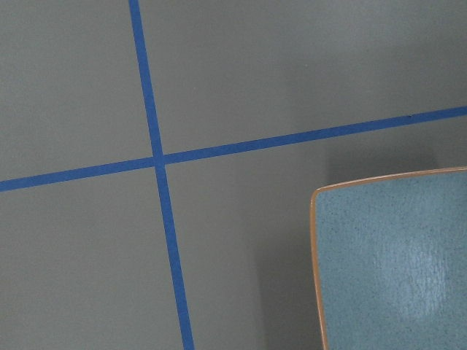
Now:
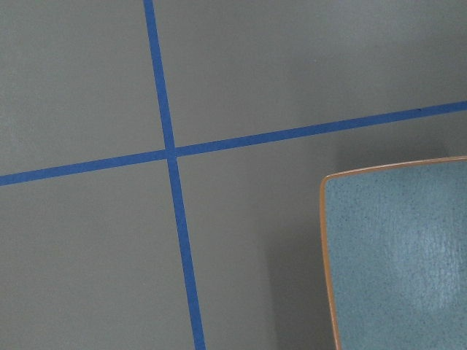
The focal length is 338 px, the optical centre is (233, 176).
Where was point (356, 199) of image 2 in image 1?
[346, 211]
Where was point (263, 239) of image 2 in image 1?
[252, 247]
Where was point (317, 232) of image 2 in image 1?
[307, 240]
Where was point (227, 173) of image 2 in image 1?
[216, 181]
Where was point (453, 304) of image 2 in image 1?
[438, 313]
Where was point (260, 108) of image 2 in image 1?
[250, 114]
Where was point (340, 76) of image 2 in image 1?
[331, 81]
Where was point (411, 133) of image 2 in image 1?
[400, 140]
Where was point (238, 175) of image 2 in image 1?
[228, 183]
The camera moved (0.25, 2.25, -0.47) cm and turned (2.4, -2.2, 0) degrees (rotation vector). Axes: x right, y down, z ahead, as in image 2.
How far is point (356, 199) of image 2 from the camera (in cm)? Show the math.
Match in image 1: (346, 211)
Lens distortion: small
With the camera's turn undone = (346, 211) rotated by (-2.4, 2.2, 0) degrees = (361, 226)
Parallax in y = 226 - 199 = 27 px
Pixels from centre = 226 - 176 = 50 px
Depth = (focal length · move down - pixels from centre · move ahead) / parallax = (338 · 2.25 - 50 · (-0.47)) / 27 = (760.5 - (-23.5)) / 27 = 784 / 27 = 29.0 cm
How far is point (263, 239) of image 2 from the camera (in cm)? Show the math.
Match in image 1: (252, 247)
Lens distortion: small
With the camera's turn undone = (252, 247) rotated by (-2.4, 2.2, 0) degrees = (265, 262)
Parallax in y = 262 - 239 = 23 px
Pixels from centre = 262 - 176 = 86 px
Depth = (focal length · move down - pixels from centre · move ahead) / parallax = (338 · 2.25 - 86 · (-0.47)) / 23 = (760.5 - (-40.42)) / 23 = 800.92 / 23 = 34.8 cm
